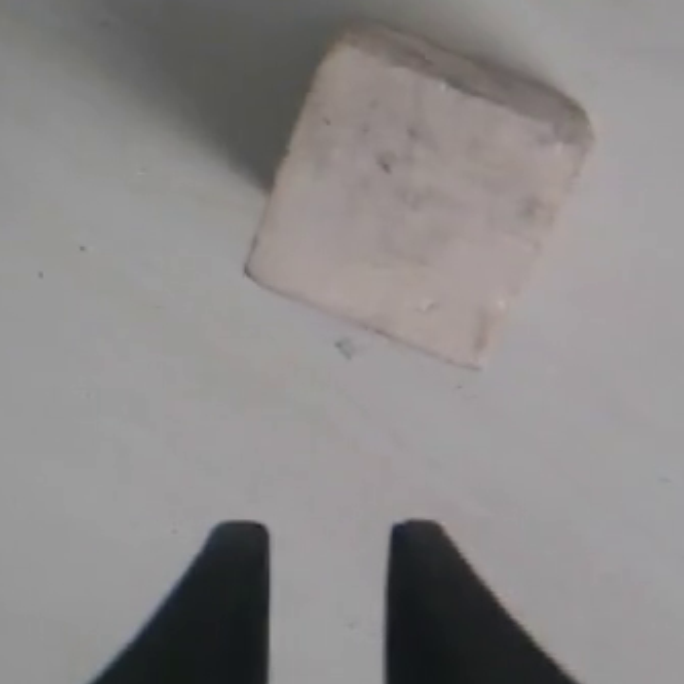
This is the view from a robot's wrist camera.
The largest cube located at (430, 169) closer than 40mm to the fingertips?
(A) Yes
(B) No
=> (B) No
